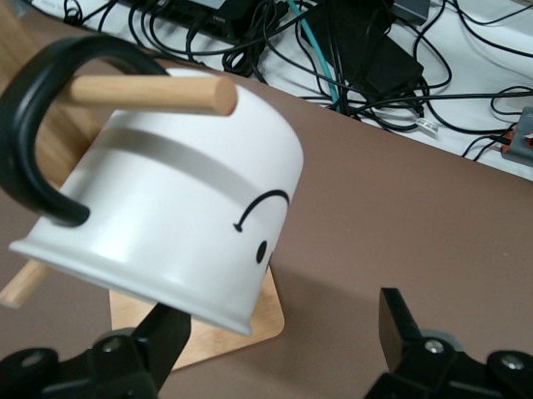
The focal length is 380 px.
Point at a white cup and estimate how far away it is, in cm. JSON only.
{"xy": [187, 193], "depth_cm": 12.6}
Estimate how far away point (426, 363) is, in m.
0.101
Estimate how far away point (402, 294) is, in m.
0.395
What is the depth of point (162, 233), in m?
0.119
